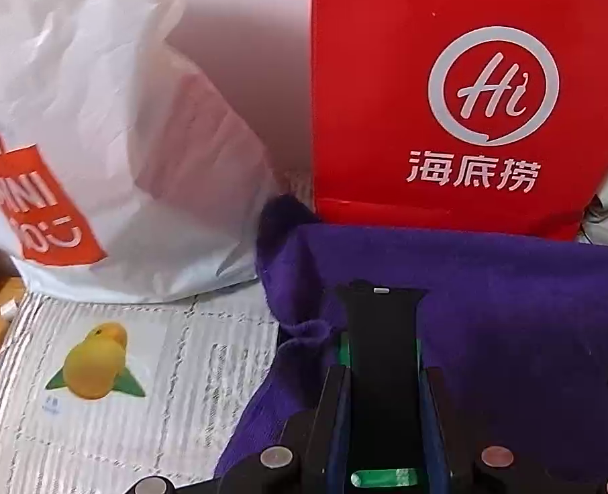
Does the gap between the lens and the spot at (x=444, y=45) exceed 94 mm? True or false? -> true
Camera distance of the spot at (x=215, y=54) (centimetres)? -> 34.1 cm
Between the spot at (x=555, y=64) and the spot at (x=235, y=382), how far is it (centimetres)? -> 29.3 cm
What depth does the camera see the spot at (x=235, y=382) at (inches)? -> 10.5 in
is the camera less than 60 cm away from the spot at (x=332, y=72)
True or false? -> true
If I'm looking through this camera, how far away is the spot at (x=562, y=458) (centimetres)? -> 20.4 cm
